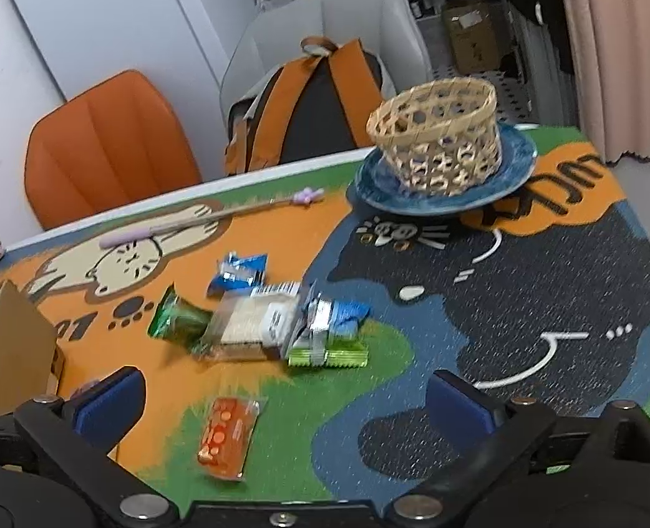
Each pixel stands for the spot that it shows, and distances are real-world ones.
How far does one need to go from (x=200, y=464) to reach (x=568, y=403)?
0.678 ft

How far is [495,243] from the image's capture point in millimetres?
338

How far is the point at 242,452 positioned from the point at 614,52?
160.8 cm

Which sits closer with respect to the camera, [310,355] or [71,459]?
[71,459]

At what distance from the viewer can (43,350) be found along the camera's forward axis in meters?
0.351

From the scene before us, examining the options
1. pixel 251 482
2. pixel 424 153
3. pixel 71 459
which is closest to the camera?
pixel 71 459

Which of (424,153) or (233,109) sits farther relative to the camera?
(233,109)

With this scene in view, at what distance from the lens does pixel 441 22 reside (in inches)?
101.56

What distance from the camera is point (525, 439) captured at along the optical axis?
0.248ft

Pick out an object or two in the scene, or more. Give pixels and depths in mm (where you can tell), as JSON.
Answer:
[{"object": "green packet", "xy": [179, 319], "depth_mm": 331}, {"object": "clear cracker pack", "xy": [251, 326]}, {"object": "wicker basket", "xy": [438, 132], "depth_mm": 323}, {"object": "blue packet", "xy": [237, 272], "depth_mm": 374}, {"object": "orange packet", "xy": [228, 436], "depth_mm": 251}, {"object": "blue plate", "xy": [513, 164], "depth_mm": 355}]

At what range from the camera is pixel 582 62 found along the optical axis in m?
1.280

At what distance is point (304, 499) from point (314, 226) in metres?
0.266

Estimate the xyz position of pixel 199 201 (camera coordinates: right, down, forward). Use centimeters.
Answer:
(-15.9, -8.1, 57.9)

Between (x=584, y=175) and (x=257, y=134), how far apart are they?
1.947ft

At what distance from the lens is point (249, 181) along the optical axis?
0.572 metres

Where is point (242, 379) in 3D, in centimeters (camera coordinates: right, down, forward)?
(-5.6, 8.1, 31.3)

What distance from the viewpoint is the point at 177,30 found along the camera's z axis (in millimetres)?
1037

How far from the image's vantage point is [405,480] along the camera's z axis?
8.67 inches
